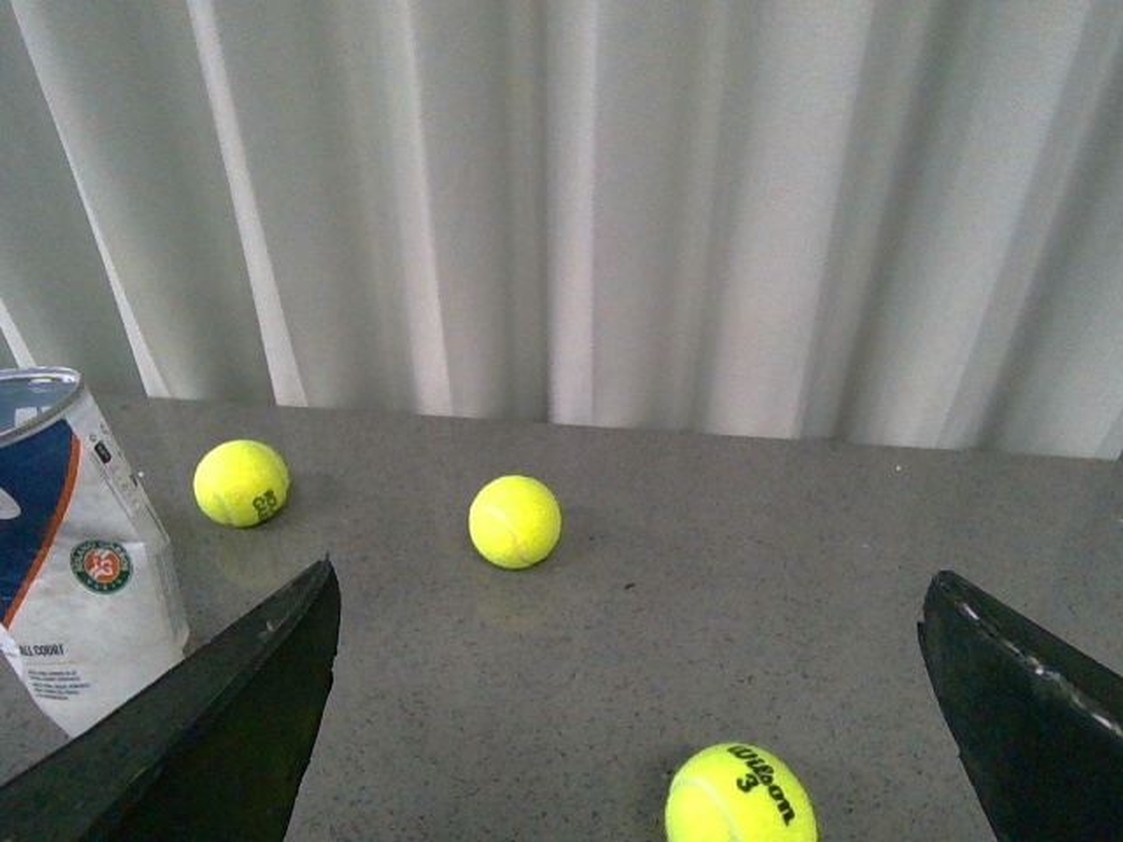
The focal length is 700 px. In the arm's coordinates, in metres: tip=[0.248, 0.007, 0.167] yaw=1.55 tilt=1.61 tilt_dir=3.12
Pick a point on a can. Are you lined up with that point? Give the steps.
Can: at (79, 546)
Spot straight below the gripper: below the image
Offset right in the image ≈ -0.226 m
Offset up in the image ≈ 0.167 m
Image right, in the arm's axes = (cos(yaw), sin(yaw)) = (cos(1.55), sin(1.55)) = (0.021, 1.000)
Image up, in the arm's axes = (-sin(yaw), cos(yaw)) = (-1.000, 0.021)
Move = offset right · image right + offset up · image up = -0.226 · (0.021, 1.000) + 0.167 · (-1.000, 0.021) = (-0.172, -0.222) m
Goal = tip + move = (0.248, 0.007) + (-0.172, -0.222) = (0.076, -0.215) m
Length of the move = √((-0.172)² + (-0.222)²) = 0.281 m
Lined up (within 0.02 m)? 0.281 ≥ 0.02, so no
